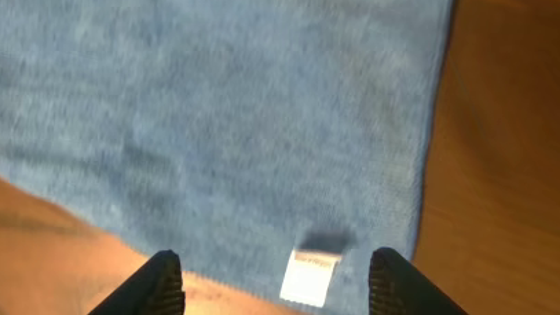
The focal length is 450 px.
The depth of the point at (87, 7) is 23.9 centimeters.
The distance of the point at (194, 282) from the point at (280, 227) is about 5.5 centimeters.
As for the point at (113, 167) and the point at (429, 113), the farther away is the point at (113, 167).
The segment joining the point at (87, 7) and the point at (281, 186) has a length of 14.6 centimeters.
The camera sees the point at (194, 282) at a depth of 23.6 centimeters.
